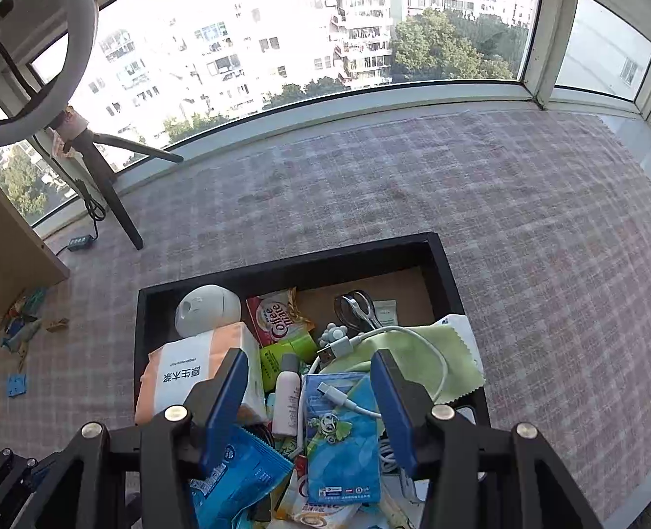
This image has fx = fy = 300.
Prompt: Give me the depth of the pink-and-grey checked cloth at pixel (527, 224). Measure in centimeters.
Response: 32.4 cm

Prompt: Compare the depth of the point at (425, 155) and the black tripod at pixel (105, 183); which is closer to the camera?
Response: the black tripod at pixel (105, 183)

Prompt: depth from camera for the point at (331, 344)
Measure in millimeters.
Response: 233 mm

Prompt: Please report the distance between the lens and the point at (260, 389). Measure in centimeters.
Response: 22.4 cm

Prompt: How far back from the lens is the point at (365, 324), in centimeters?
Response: 26.0 cm

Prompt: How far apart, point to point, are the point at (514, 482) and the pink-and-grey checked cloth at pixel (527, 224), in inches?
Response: 14.4 in

